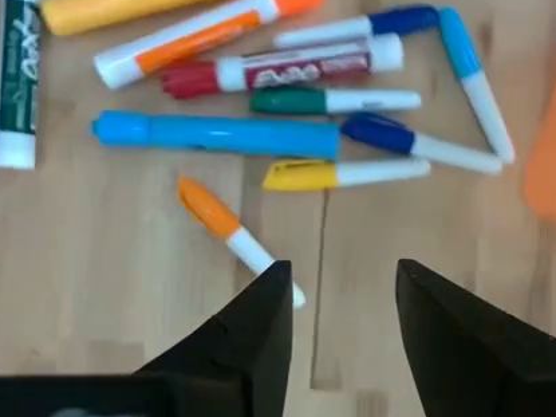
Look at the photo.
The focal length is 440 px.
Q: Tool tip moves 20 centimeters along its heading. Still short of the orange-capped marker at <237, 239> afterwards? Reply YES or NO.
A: NO
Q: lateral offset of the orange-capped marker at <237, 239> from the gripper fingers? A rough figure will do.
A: left 5 centimeters
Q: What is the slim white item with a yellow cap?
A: It is a marker with its yellow cap on.
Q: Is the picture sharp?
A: No, the picture is somewhat soft and blurry.
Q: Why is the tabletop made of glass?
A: It isn't; it looks like wood.
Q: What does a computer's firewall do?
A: Filters network traffic
